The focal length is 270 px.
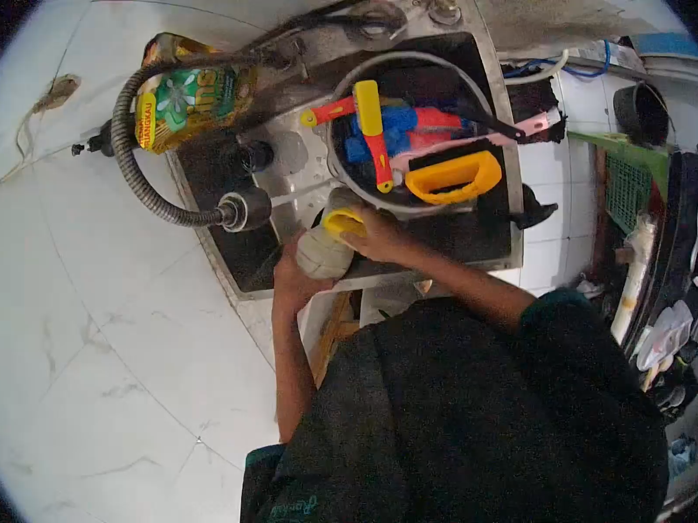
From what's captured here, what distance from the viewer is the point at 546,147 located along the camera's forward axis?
842mm

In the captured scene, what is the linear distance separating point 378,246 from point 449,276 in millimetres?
117

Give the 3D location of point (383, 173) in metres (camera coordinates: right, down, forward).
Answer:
(0.044, -0.113, 0.328)

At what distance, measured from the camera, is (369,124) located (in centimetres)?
29.5

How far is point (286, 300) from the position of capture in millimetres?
404

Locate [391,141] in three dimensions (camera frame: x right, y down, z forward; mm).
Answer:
(56, -161, 330)

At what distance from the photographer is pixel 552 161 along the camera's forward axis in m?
0.869

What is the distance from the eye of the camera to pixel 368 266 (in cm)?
51.3

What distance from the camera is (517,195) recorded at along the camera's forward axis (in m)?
0.333

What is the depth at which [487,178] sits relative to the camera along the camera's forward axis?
9.96 inches

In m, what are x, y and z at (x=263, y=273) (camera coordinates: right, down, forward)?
(-0.202, 0.028, 0.610)

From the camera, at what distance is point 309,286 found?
1.411ft

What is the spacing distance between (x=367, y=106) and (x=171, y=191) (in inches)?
17.45

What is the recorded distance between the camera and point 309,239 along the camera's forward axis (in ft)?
1.581
